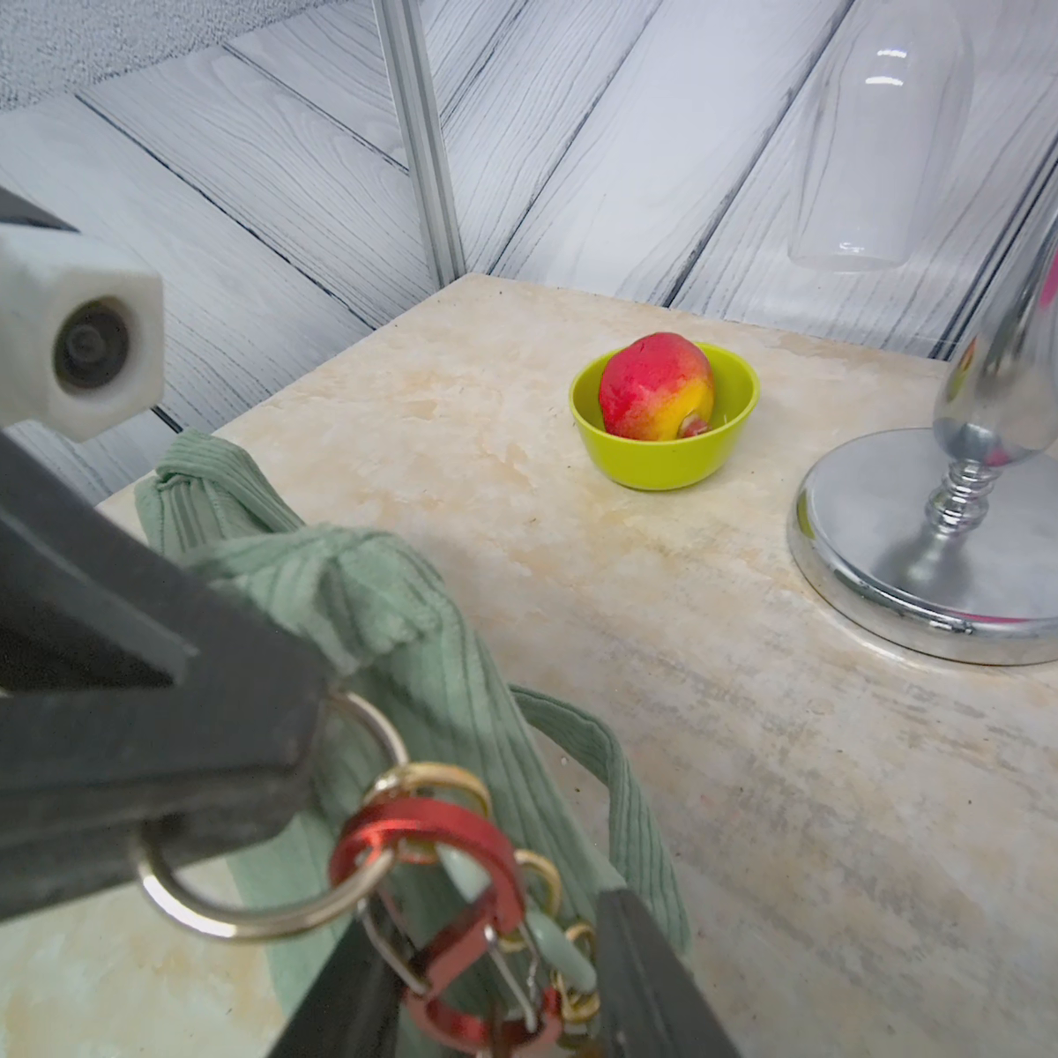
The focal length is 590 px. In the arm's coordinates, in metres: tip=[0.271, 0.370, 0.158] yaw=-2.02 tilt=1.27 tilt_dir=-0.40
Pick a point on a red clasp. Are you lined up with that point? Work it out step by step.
Red clasp: pixel (430, 817)
Spot straight below the gripper: (503, 896)
Offset right in the image ≈ -0.004 m
Offset up in the image ≈ -0.001 m
Image right, in the arm's axes = (cos(yaw), sin(yaw)) = (cos(-2.02), sin(-2.02)) = (-0.434, -0.901)
Image up, in the arm's axes = (-sin(yaw), cos(yaw)) = (0.901, -0.434)
Move = offset right × image right + offset up × image up = -0.004 × (-0.434, -0.901) + (-0.001) × (0.901, -0.434) = (0.001, 0.004) m
Goal = tip + move = (0.271, 0.370) + (0.001, 0.004) = (0.272, 0.374) m
Distance to move = √(0.001² + 0.004²) = 0.004 m
Lined up (within 0.02 m)? 0.004 < 0.02, so yes
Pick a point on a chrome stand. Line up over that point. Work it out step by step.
Chrome stand: pixel (964, 557)
Spot straight below the gripper: (503, 896)
Offset right in the image ≈ 0.195 m
Offset up in the image ≈ 0.165 m
Image right, in the arm's axes = (cos(yaw), sin(yaw)) = (cos(-2.02), sin(-2.02)) = (-0.434, -0.901)
Image up, in the arm's axes = (-sin(yaw), cos(yaw)) = (0.901, -0.434)
Move = offset right × image right + offset up × image up = 0.195 × (-0.434, -0.901) + 0.165 × (0.901, -0.434) = (0.064, -0.247) m
Goal = tip + move = (0.271, 0.370) + (0.064, -0.247) = (0.335, 0.123) m
Distance to move = √(0.064² + (-0.247)²) = 0.255 m
Already lined up (within 0.02 m)? 0.255 ≥ 0.02, so no
